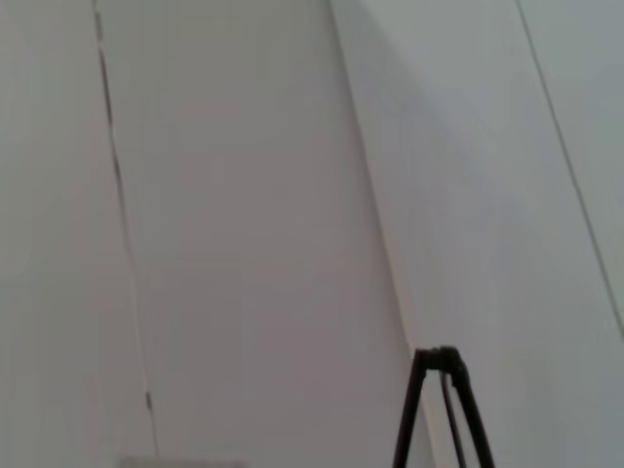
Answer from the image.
How far does the point at (168, 343) sit from the point at (464, 330)? Measure in centimetres. 37.3 centimeters
How far do you reckon the point at (80, 180) is from the point at (219, 404)? Measure in centimetres. 33.2 centimeters
How far back from the lens is the point at (168, 343)? Measure in centimetres. 74.4 centimeters
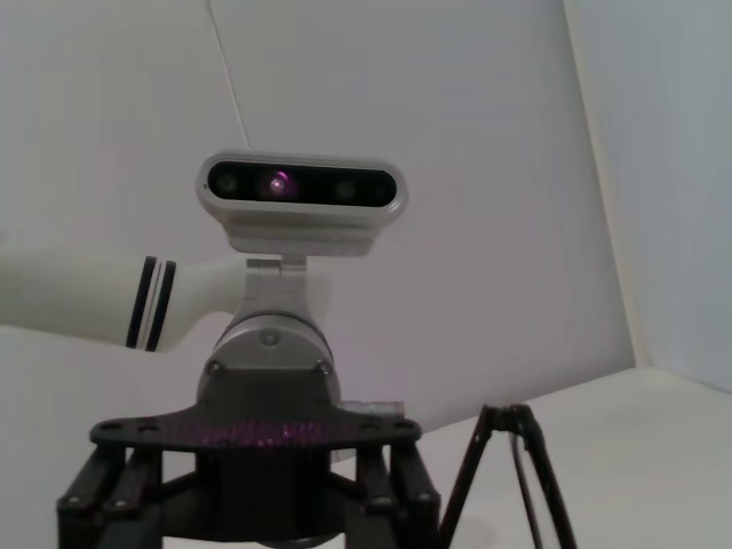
How far does the point at (628, 462) sit from the point at (527, 437)? Measure in centimetres. 10.7 centimeters
How far do you reckon the point at (65, 232) is from the point at (657, 288)? Measure in centimetres. 59.8 centimeters
How far back from the lens is the point at (65, 232)? Measure in centimetres. 67.0 centimeters
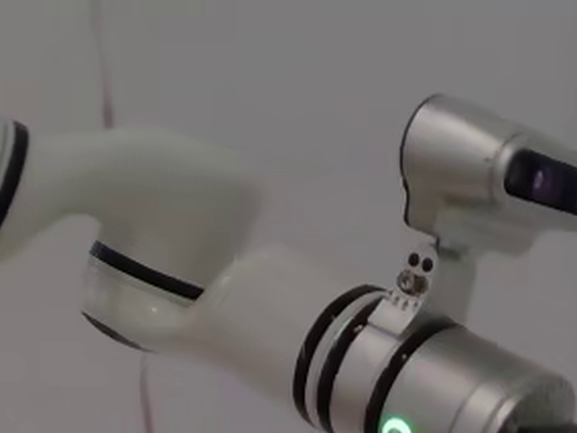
How far does the point at (275, 283) sit from the point at (179, 253)? Measure in centimetres. 4.1 centimeters
How far do you reckon the point at (224, 202) is from the point at (506, 431)? Measure in centimetres. 14.6 centimeters
How far back from the lens is the point at (224, 202)? Measure in centimetres. 48.1 centimeters
